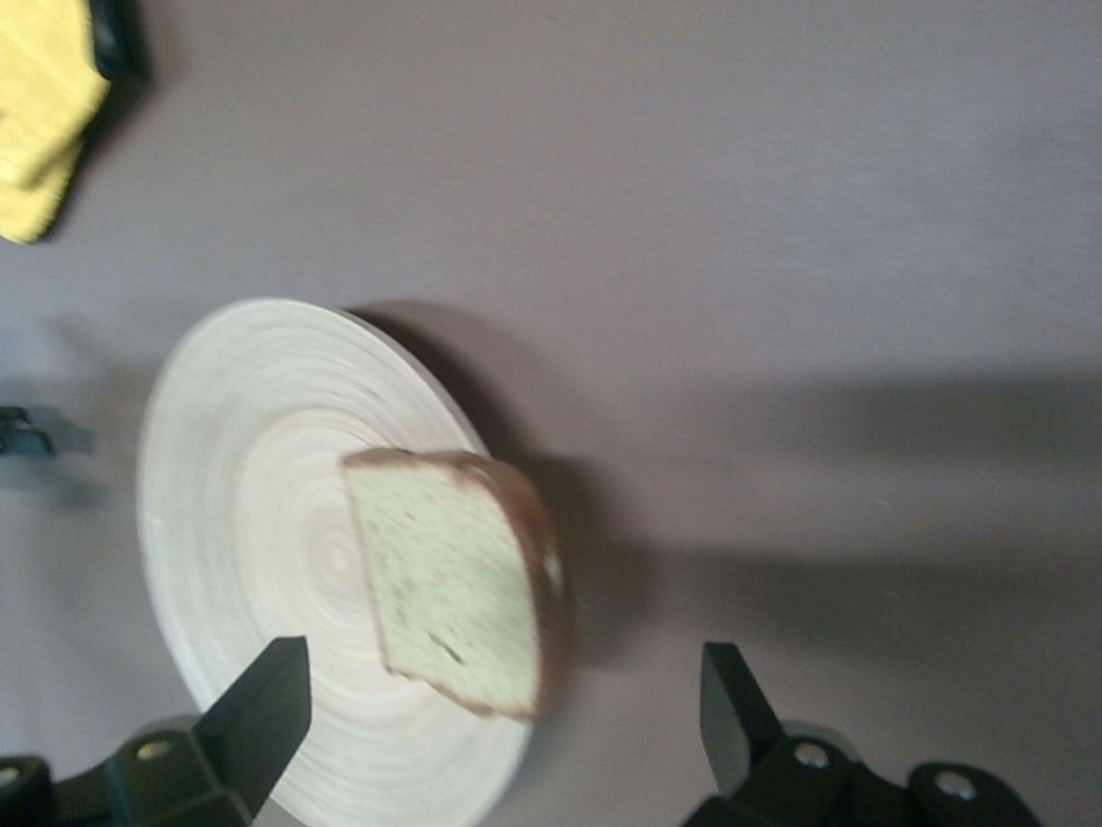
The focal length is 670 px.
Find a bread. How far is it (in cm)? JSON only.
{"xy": [457, 533], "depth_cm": 27.3}
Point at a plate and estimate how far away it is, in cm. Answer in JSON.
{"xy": [281, 386], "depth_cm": 36.8}
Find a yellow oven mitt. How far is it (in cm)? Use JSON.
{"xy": [52, 85], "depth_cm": 43.7}
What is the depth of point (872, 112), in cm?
22.7
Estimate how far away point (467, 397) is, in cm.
33.2
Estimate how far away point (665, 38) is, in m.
0.26
